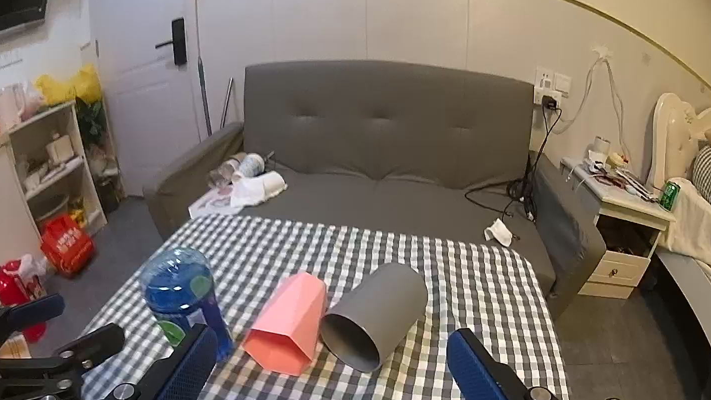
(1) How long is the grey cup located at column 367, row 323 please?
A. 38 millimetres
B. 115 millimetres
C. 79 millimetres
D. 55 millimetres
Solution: B
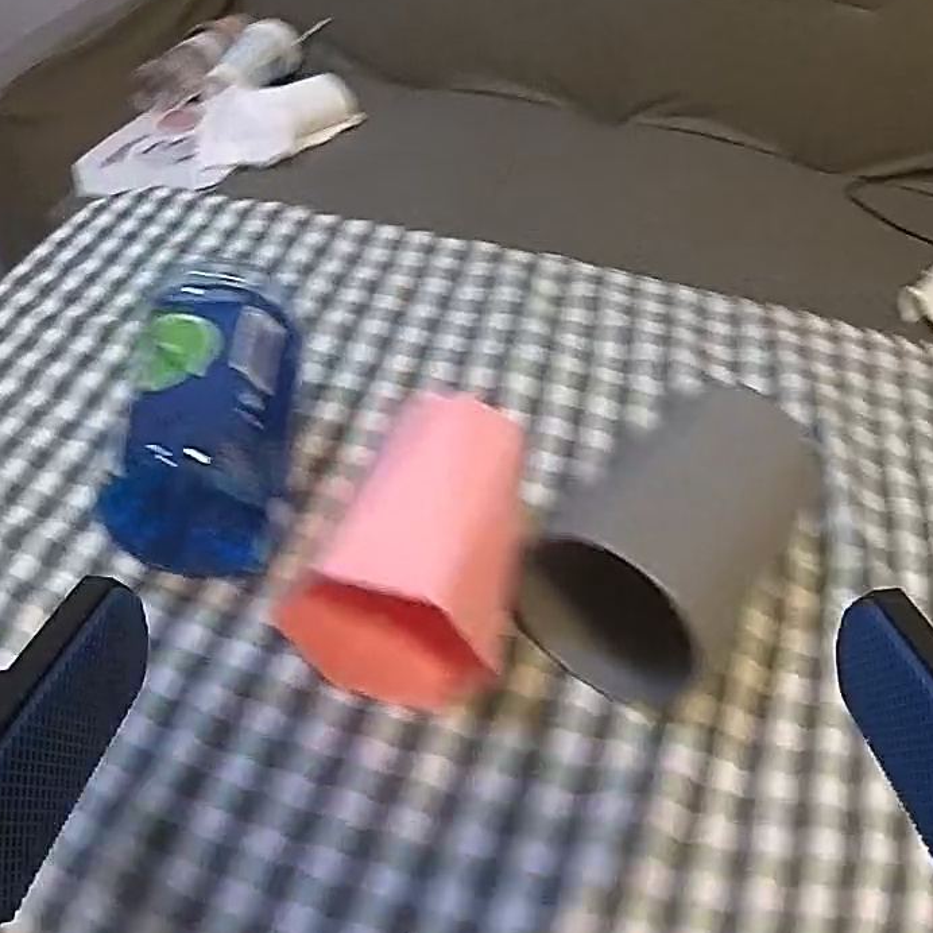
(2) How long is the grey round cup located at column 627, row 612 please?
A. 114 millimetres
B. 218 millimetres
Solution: A
